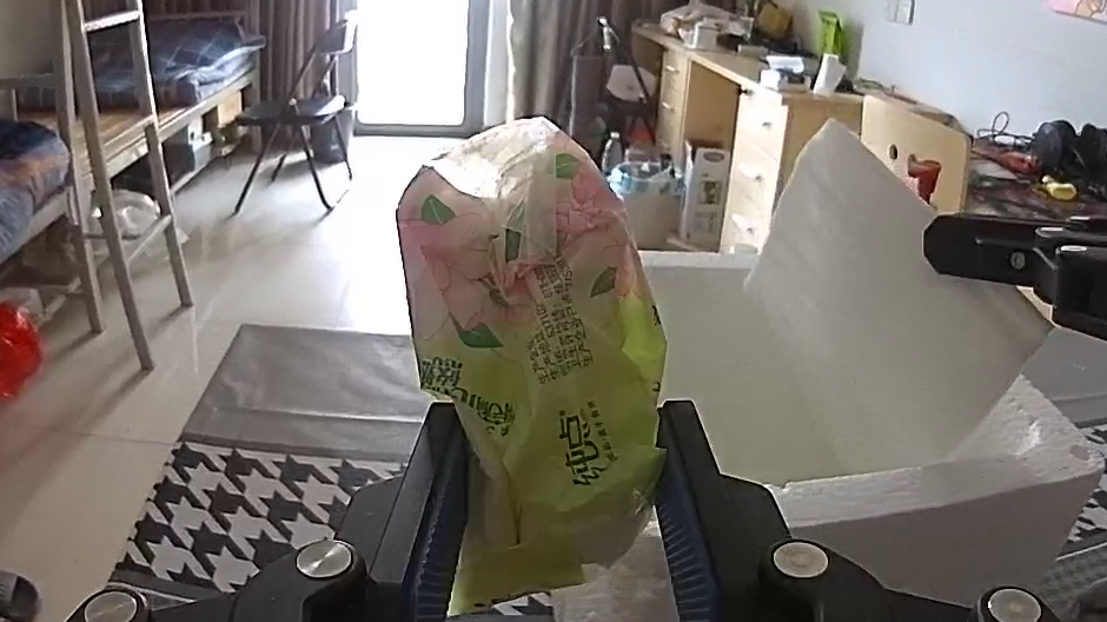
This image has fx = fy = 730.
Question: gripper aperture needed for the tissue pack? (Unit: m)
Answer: 0.040 m

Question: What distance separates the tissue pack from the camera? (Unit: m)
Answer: 0.110 m

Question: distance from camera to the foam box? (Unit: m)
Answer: 0.175 m

